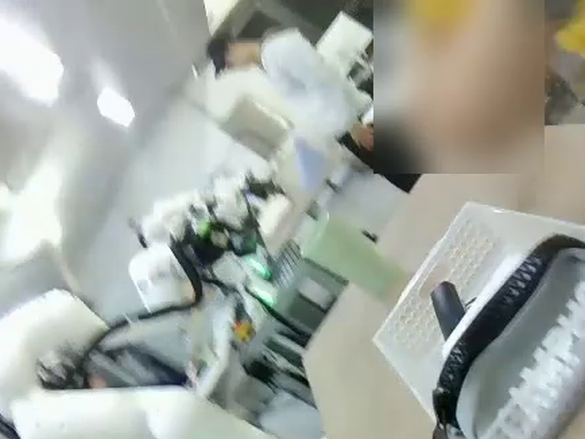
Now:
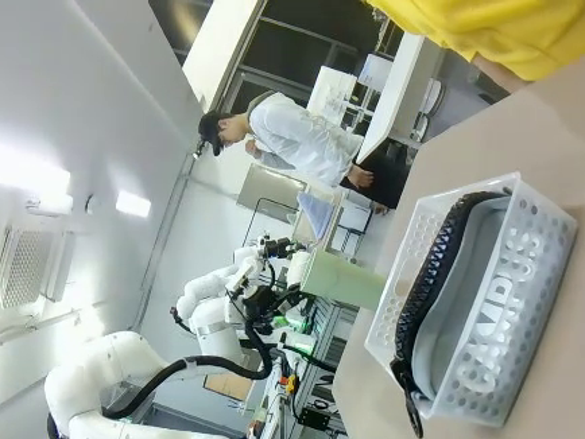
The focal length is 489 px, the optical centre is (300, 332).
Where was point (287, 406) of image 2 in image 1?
[236, 352]
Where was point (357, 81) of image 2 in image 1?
[372, 40]
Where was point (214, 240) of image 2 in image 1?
[189, 161]
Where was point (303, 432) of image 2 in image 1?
[248, 382]
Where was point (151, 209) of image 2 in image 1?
[134, 119]
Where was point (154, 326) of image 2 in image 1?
[109, 236]
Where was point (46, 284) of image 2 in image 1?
[11, 175]
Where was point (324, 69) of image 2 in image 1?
[342, 16]
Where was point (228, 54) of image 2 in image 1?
out of view
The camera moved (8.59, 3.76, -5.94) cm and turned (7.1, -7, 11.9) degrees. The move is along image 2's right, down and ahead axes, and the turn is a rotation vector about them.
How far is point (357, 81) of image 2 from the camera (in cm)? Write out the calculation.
In image 1: (372, 40)
Lens distortion: too large to triangulate
Depth by eye ≈ 394.5 cm
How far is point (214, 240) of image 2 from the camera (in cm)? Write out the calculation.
In image 1: (189, 161)
Lens distortion: too large to triangulate
Depth by eye ≈ 523.3 cm
